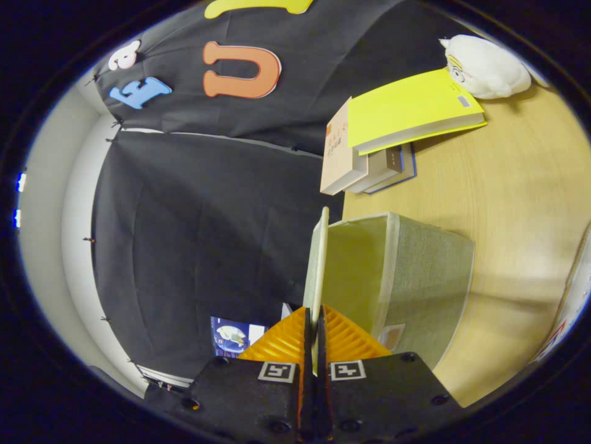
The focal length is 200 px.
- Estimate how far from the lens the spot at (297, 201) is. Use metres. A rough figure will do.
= 0.93
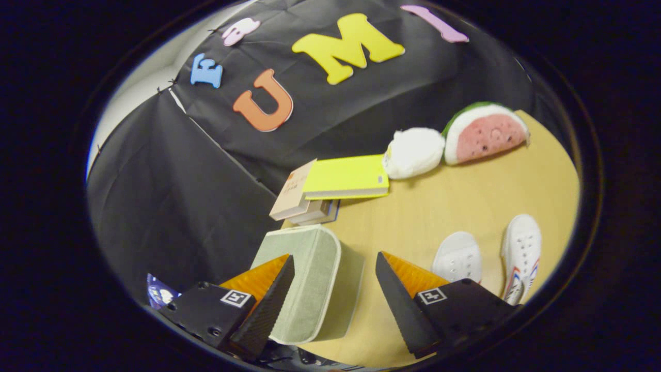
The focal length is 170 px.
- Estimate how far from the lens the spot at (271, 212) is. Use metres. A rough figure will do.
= 0.52
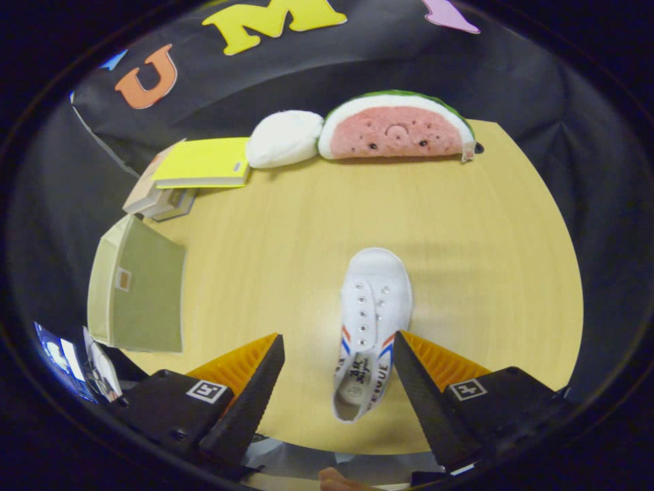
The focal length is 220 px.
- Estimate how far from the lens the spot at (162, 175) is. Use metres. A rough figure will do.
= 0.40
